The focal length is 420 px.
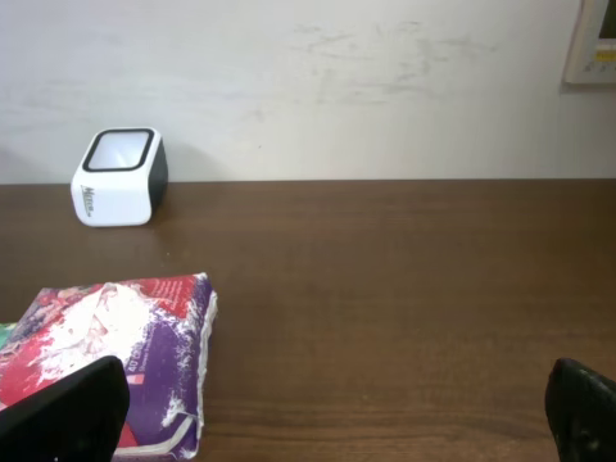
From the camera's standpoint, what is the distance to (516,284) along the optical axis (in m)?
0.398

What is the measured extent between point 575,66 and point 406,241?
0.345 metres

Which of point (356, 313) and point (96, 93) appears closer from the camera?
point (356, 313)

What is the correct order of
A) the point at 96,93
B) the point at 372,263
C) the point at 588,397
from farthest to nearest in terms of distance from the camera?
1. the point at 96,93
2. the point at 372,263
3. the point at 588,397

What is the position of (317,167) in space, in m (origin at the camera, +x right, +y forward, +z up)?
(0.016, 0.626, 0.095)

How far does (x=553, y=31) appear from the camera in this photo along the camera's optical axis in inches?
20.45

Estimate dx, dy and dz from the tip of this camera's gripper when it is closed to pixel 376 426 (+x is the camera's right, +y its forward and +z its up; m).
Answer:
(0.040, 0.177, -0.095)

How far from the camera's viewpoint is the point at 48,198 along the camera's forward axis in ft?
1.991

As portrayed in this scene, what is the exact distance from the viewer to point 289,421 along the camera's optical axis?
0.278m

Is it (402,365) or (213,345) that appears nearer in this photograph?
(402,365)

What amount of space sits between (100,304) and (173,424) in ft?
0.345

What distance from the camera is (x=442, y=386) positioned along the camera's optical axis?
29.6 cm

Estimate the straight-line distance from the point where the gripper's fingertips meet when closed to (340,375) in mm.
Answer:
227

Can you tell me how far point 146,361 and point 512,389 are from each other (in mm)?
249

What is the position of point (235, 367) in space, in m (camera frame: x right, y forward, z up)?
(-0.055, 0.321, -0.104)

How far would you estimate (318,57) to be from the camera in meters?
0.549

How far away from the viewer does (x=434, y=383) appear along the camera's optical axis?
300 mm

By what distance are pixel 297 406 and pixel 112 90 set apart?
19.74 inches

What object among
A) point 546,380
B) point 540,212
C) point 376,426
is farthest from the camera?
point 540,212

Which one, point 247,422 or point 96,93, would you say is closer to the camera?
point 247,422

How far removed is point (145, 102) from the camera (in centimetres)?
58.7

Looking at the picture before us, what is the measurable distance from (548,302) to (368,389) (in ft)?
0.654

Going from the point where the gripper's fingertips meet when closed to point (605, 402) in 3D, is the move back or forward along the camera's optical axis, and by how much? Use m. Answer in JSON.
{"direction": "back", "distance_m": 0.023}

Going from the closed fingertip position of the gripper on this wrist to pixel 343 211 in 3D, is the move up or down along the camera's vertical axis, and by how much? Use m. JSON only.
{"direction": "up", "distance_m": 0.061}

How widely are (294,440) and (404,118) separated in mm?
458

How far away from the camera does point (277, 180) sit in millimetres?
639

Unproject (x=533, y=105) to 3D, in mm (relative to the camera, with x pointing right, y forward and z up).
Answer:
(319, 568, 177)
